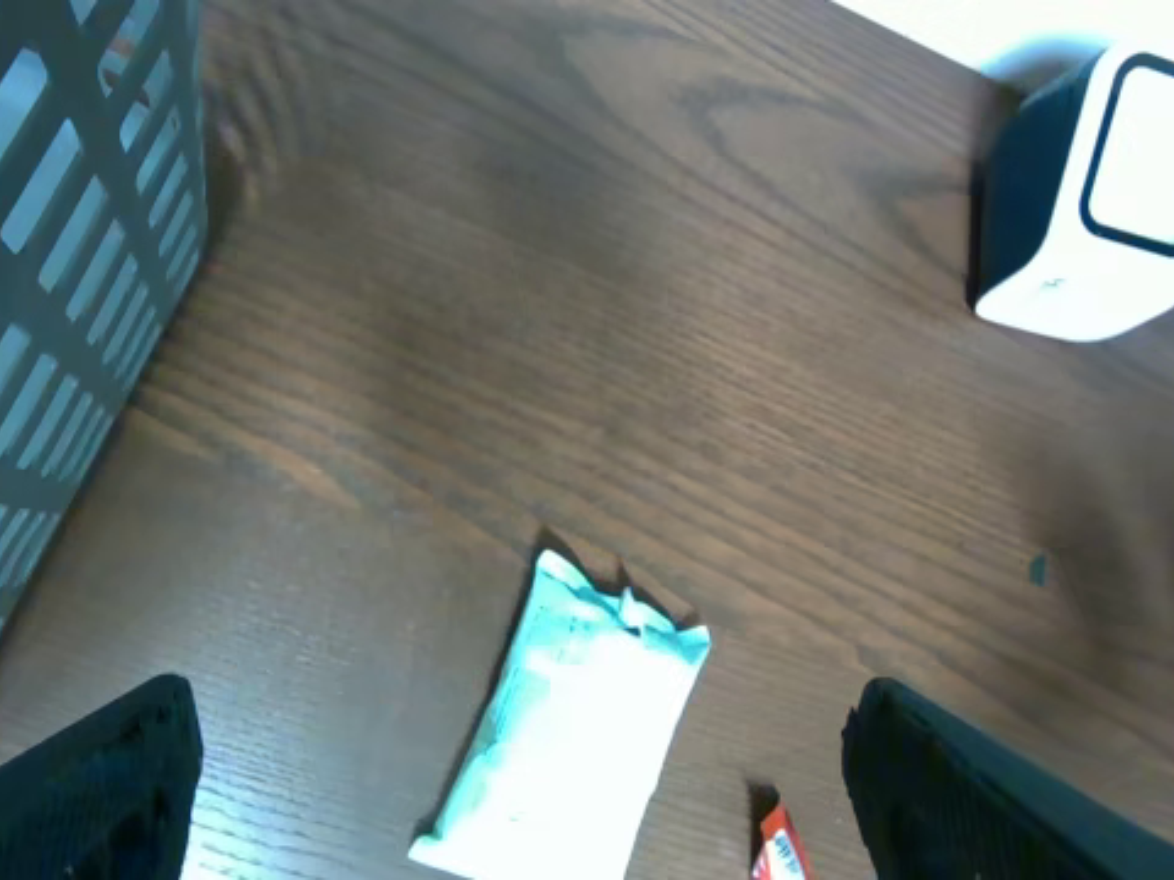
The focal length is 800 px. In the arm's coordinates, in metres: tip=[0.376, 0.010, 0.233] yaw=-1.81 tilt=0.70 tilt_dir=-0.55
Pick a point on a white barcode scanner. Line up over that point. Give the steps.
White barcode scanner: pixel (1106, 160)
Going straight down, the gripper lands at: (366, 641)
Offset right in the picture ≈ 0.325 m
Offset up in the picture ≈ 0.221 m
Picture right, in the arm's axes = (cos(yaw), sin(yaw)) = (cos(-1.81), sin(-1.81)) = (-0.237, -0.972)
Picture up, in the arm's axes = (-sin(yaw), cos(yaw)) = (0.972, -0.237)
Move = offset right × picture right + offset up × picture up = 0.325 × (-0.237, -0.972) + 0.221 × (0.972, -0.237) = (0.138, -0.368) m
Target = tip + move = (0.376, 0.010) + (0.138, -0.368) = (0.514, -0.358) m
Distance to move = √(0.138² + (-0.368)²) = 0.393 m
Lined up before moving (within 0.02 m)? 0.393 ≥ 0.02, so no
